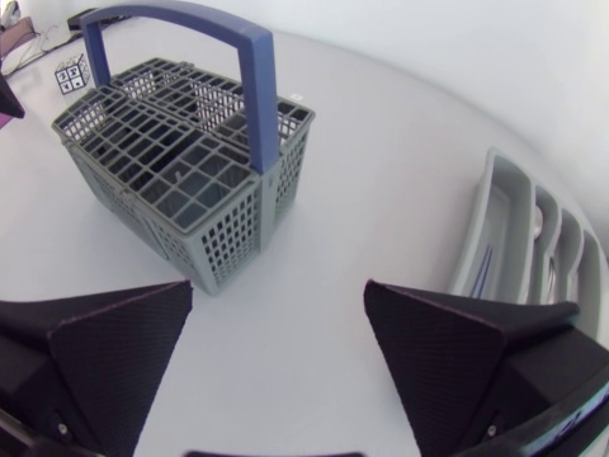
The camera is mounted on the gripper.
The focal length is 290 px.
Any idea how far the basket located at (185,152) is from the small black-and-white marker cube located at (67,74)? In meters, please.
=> 0.510 m
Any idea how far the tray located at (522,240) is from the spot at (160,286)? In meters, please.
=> 0.380 m
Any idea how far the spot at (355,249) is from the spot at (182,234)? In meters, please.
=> 0.189 m
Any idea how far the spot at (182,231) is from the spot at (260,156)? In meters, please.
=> 0.067 m
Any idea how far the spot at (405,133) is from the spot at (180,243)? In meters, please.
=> 0.382 m
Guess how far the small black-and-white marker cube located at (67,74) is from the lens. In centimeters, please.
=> 37.3 cm
